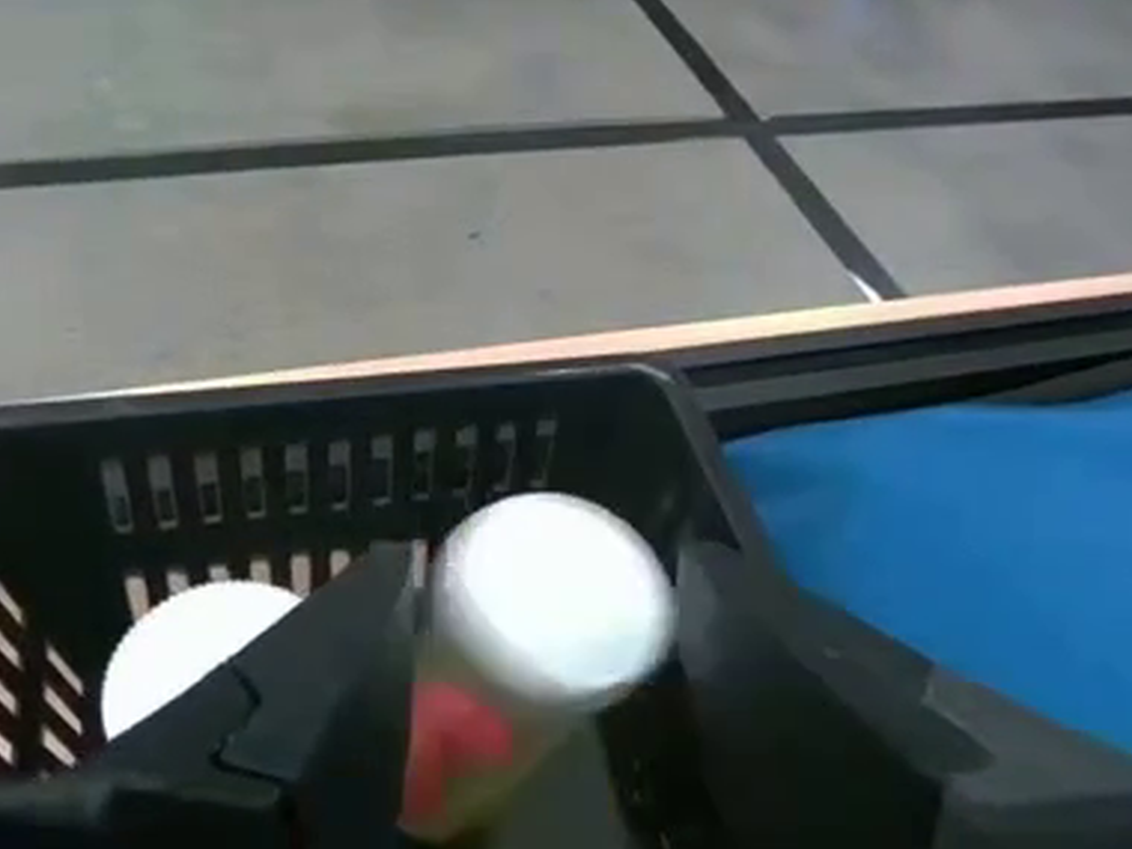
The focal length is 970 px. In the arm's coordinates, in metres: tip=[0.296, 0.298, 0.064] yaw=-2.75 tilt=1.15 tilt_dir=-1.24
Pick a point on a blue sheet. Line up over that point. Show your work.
Blue sheet: pixel (1124, 528)
Spot straight below the gripper: (488, 814)
Offset right in the picture ≈ 0.086 m
Offset up in the picture ≈ 0.023 m
Picture right, in the arm's axes = (cos(yaw), sin(yaw)) = (cos(-2.75), sin(-2.75)) = (-0.924, -0.382)
Picture up, in the arm's axes = (-sin(yaw), cos(yaw)) = (0.382, -0.924)
Move = offset right · picture right + offset up · picture up = 0.086 · (-0.924, -0.382) + 0.023 · (0.382, -0.924) = (-0.071, -0.054) m
Goal = tip + move = (0.296, 0.298) + (-0.071, -0.054) = (0.225, 0.244) m
Distance to move = √((-0.071)² + (-0.054)²) = 0.089 m
Lined up before moving (within 0.02 m)? 0.089 ≥ 0.02, so no
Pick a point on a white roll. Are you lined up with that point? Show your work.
White roll: pixel (537, 603)
Spot straight below the gripper: (488, 814)
Offset right in the picture ≈ -0.005 m, ignoring height (the point only appears right of the landing spot because of the viewpoint)
Offset up in the picture ≈ -0.010 m, ignoring height (the point only appears above the landing spot because of the viewpoint)
Picture right, in the arm's axes = (cos(yaw), sin(yaw)) = (cos(-2.75), sin(-2.75)) = (-0.924, -0.382)
Picture up, in the arm's axes = (-sin(yaw), cos(yaw)) = (0.382, -0.924)
Move = offset right · picture right + offset up · picture up = -0.005 · (-0.924, -0.382) + (-0.010) · (0.382, -0.924) = (0.001, 0.011) m
Goal = tip + move = (0.296, 0.298) + (0.001, 0.011) = (0.297, 0.309) m
Distance to move = √(0.001² + 0.011²) = 0.011 m
Lined up (within 0.02 m)? 0.011 < 0.02, so yes
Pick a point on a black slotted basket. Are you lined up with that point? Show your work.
Black slotted basket: pixel (37, 558)
Spot straight below the gripper: (488, 814)
Offset right in the picture ≈ -0.070 m
Offset up in the picture ≈ 0.021 m
Picture right, in the arm's axes = (cos(yaw), sin(yaw)) = (cos(-2.75), sin(-2.75)) = (-0.924, -0.382)
Picture up, in the arm's axes = (-sin(yaw), cos(yaw)) = (0.382, -0.924)
Move = offset right · picture right + offset up · picture up = -0.070 · (-0.924, -0.382) + 0.021 · (0.382, -0.924) = (0.073, 0.007) m
Goal = tip + move = (0.296, 0.298) + (0.073, 0.007) = (0.369, 0.305) m
Distance to move = √(0.073² + 0.007²) = 0.073 m
Lined up (within 0.02 m)? 0.073 ≥ 0.02, so no
